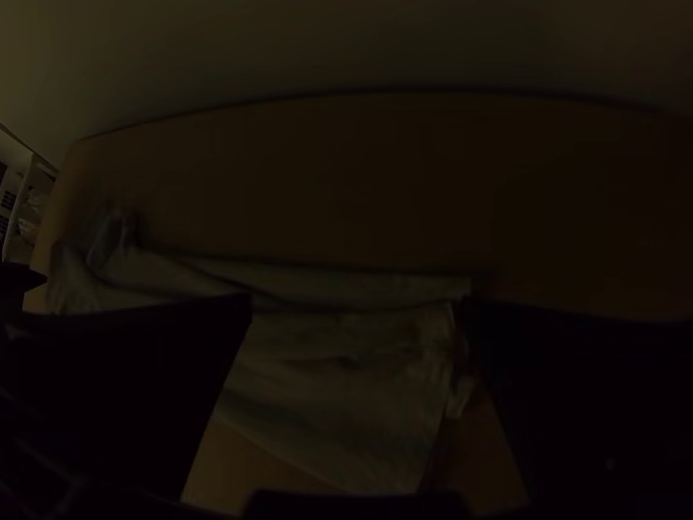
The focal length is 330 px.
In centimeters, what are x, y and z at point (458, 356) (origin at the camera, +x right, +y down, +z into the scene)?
(9.1, 8.1, 25.3)

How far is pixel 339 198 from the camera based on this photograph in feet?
1.07

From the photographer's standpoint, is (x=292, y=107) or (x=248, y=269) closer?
(x=248, y=269)

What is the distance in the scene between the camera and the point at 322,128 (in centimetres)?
35.7

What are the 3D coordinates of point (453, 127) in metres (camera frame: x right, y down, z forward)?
(0.113, -0.137, 0.314)

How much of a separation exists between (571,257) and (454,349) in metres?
0.14

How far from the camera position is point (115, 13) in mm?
254

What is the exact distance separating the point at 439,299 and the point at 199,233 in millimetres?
277

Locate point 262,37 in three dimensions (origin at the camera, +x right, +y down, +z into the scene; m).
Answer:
(-0.102, -0.258, 0.315)

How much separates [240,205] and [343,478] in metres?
0.30

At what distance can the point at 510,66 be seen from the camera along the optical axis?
300 millimetres

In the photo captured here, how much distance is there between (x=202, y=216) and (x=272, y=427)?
9.88 inches

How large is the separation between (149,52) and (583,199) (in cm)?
56.5

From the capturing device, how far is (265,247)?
33.6 centimetres

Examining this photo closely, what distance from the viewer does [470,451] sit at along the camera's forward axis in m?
0.24

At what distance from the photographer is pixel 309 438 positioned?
0.27m

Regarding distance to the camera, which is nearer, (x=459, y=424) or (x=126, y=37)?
(x=459, y=424)

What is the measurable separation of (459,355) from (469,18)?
324 millimetres

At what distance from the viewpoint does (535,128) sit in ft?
0.95

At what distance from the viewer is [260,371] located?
0.30 meters

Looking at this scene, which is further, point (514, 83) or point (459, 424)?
point (514, 83)
